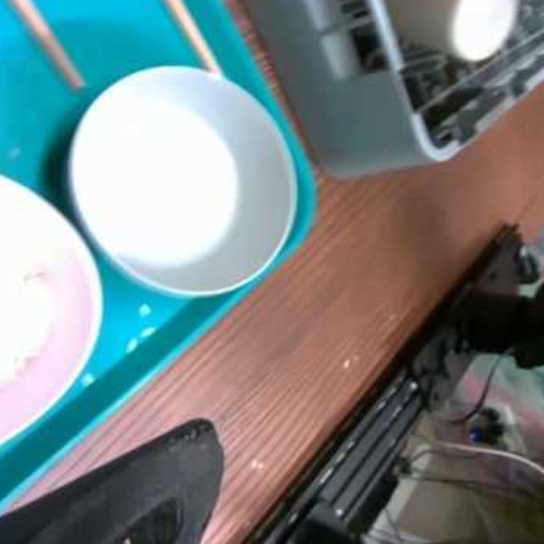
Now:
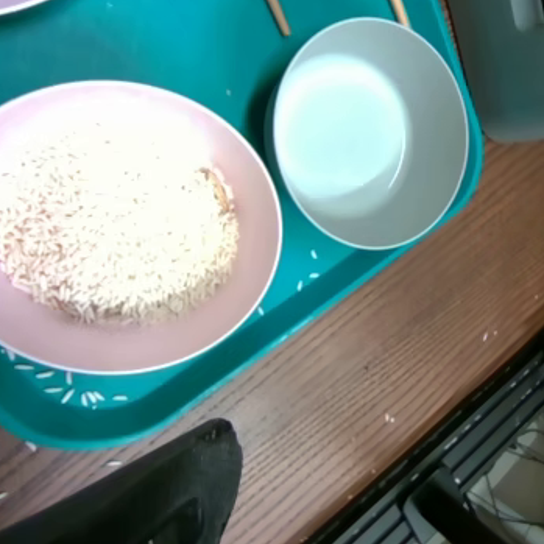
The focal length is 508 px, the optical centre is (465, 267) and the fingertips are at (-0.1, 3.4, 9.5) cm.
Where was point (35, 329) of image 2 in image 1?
out of view
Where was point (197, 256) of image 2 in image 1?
[1, 333]
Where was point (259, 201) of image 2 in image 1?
[68, 263]
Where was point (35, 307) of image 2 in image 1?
out of view
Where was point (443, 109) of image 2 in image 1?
[266, 154]
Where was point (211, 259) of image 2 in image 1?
[18, 333]
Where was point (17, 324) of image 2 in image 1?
out of view
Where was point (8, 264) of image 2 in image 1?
out of view
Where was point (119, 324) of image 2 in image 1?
out of view
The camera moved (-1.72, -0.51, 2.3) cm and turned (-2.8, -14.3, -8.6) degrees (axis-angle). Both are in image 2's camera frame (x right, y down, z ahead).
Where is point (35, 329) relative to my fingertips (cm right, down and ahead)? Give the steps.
In image 1: out of view, so can't triangulate
Estimated depth ≈ 20.4 cm
Right of the camera ≈ -17.5 cm
Down from the camera ≈ 2.5 cm
Offset = (right, down, depth) − fingertips = (-17.5, 2.5, 20.4) − (-0.1, 3.4, 9.5) = (-17.4, -0.9, 10.9) cm
Between the fingers? no
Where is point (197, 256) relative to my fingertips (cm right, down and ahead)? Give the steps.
In image 1: (1, 333)
Lens distortion: small
Without the rotation = (1, 333) rotated by (2.8, 14.3, 8.6) degrees = (192, 249)
Shift in y = 249 − 256 = -7 px, too small to triangulate
Estimated depth ≈ 25.0 cm
Right of the camera = (x − centre x) × depth ÷ focal length = (197 − 465) × 25.0 ÷ 508 = -13.2 cm
Down from the camera = (y − centre y) × depth ÷ focal length = (256 − 267) × 25.0 ÷ 508 = -0.5 cm
Offset = (right, down, depth) − fingertips = (-13.2, -0.5, 25.0) − (-0.1, 3.4, 9.5) = (-13.1, -3.9, 15.5) cm
Between the fingers? no
